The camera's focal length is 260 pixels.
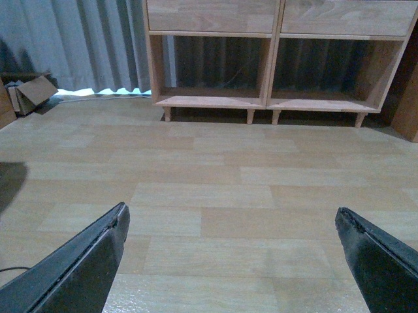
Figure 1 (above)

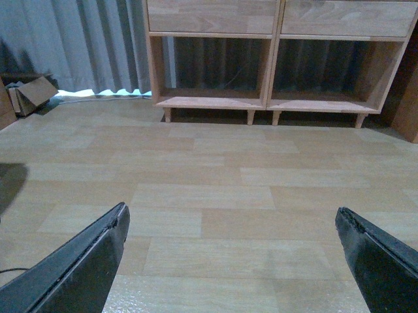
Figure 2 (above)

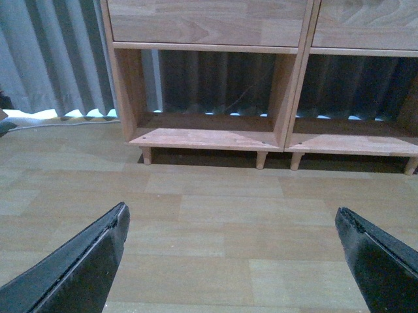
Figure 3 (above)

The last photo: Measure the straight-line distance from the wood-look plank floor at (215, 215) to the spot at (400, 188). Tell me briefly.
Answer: About 2.3 feet.
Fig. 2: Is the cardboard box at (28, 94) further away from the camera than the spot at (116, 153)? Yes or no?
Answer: yes
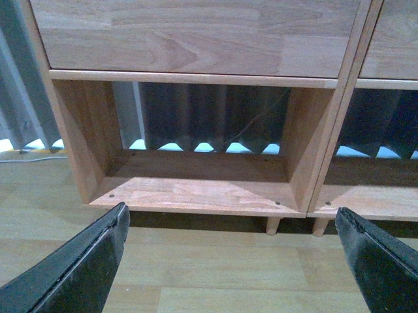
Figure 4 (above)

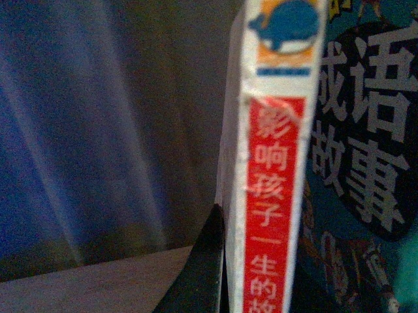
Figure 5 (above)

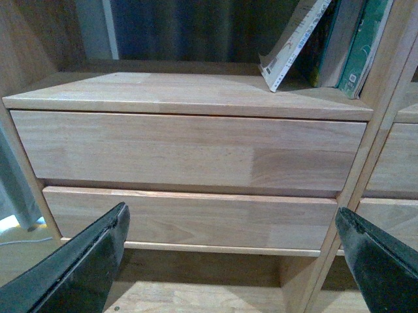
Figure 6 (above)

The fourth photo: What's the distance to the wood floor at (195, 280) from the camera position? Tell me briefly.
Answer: Around 2.1 feet.
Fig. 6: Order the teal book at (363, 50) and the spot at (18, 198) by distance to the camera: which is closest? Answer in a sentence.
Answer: The nearer one is the teal book at (363, 50).
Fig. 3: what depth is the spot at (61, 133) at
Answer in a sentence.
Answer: It's 4.0 feet away.
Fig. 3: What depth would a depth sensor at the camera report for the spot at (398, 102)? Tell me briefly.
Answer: 3.8 feet from the camera.
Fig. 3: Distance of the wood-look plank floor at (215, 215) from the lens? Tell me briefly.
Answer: Maybe 2.7 feet.
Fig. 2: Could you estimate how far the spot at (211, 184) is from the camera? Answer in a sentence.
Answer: Its depth is about 3.2 feet.
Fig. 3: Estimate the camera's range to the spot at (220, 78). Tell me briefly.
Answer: 3.8 feet.
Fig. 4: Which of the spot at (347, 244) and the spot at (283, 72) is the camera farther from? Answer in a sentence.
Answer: The spot at (283, 72) lies farther out.
